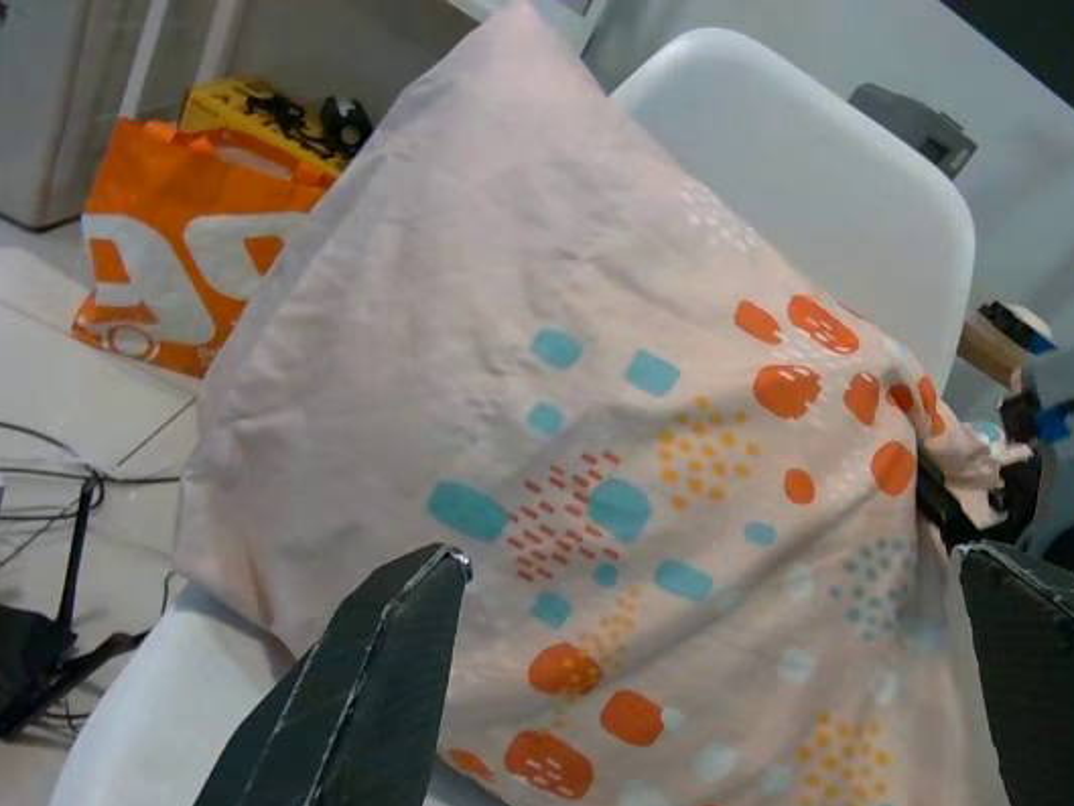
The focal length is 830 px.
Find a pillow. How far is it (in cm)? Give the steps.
Pixel: (518, 350)
Edge pixels: (516, 804), (860, 322)
Size in the image = √((860 − 516)² + (804 − 322)²) = 592 px
Real size ≈ 31.0 cm
Distance = focal length × real size ÷ size in the image = 830 × 31.0 ÷ 592 = 43.5 cm
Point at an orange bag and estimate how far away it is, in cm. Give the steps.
Pixel: (193, 212)
Edge pixels: (144, 360), (232, 133)
Size in the image = √((232 − 144)² + (360 − 133)²) = 243 px
Real size ≈ 34.1 cm
Distance = focal length × real size ÷ size in the image = 830 × 34.1 ÷ 243 = 116.5 cm
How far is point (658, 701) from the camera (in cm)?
41.0
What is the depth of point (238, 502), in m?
0.422
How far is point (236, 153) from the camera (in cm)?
114.2
